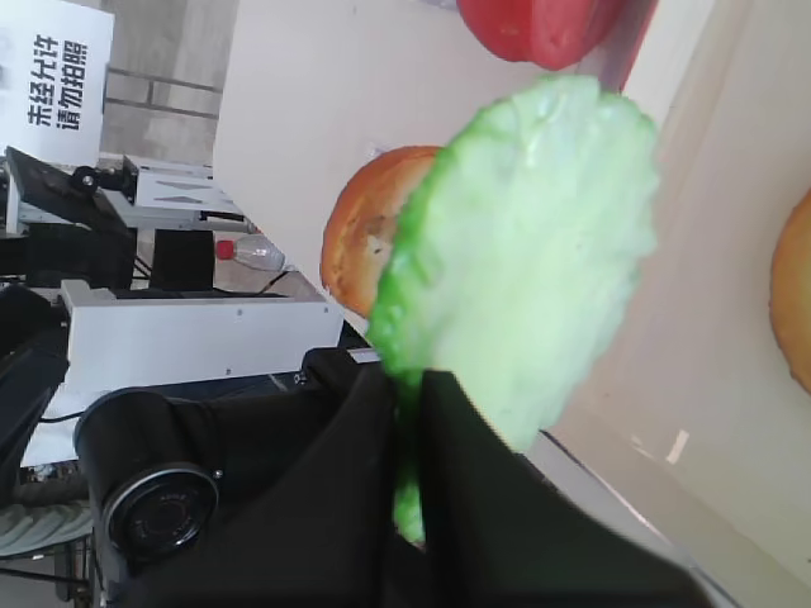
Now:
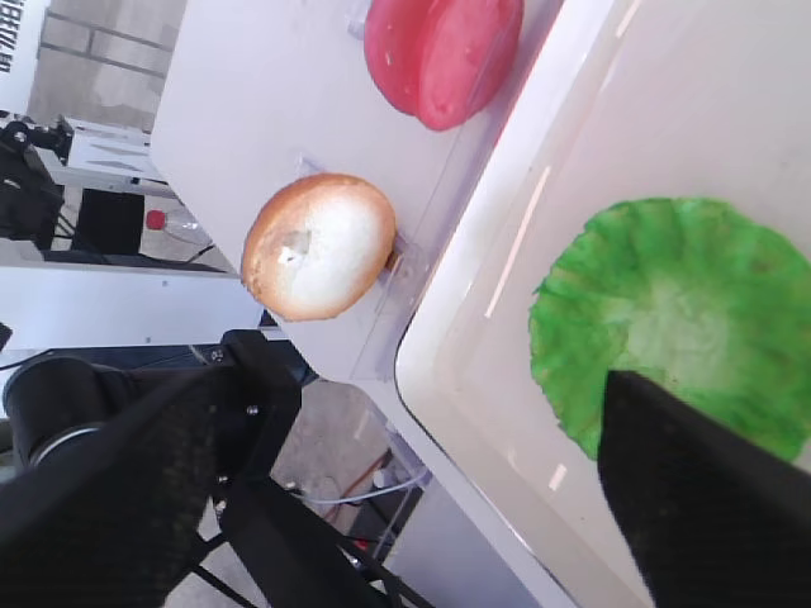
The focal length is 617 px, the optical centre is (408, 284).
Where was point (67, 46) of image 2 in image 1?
[129, 98]
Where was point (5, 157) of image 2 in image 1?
[76, 203]
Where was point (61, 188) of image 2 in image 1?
[133, 230]
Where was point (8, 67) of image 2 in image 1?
[76, 125]
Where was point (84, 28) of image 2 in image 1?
[143, 80]
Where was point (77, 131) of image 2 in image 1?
[142, 170]
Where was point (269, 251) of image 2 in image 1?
[353, 242]
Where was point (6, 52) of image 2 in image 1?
[74, 110]
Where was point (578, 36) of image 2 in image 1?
out of view
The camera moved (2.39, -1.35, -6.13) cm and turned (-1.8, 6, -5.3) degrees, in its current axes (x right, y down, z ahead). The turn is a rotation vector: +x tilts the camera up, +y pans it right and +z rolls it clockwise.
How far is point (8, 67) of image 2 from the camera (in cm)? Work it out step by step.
In image 1: (76, 125)
Lens distortion: small
Corrected for the turn = (76, 125) rotated by (1.8, -6, 5.3) degrees = (2, 58)
Disparity in y = 58 - 67 = -9 px, too small to triangulate
Estimated depth ~ 231.1 cm
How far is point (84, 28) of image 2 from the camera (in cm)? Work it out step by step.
In image 1: (143, 80)
Lens distortion: small
Corrected for the turn = (143, 80) rotated by (1.8, -6, 5.3) degrees = (82, 19)
Disparity in y = 19 - 28 = -9 px, too small to triangulate
Estimated depth ~ 254.3 cm
